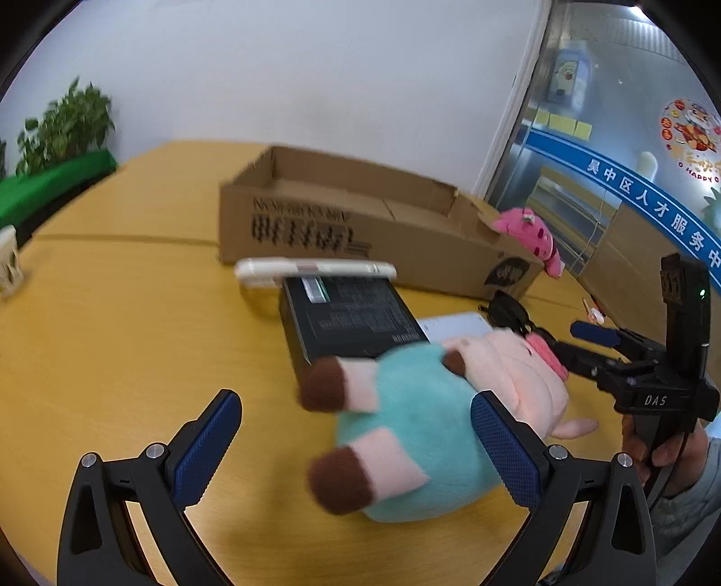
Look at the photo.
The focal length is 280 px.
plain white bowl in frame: 0
measured depth of the surface at (401,439) (millimeters): 100
pixel of the yellow wooden table: (134,338)
far object the surface at (490,277) vs the surface at (147,418): surface at (490,277)
range the surface at (336,405) to the teal outfit near (428,428) (millimeters): 39
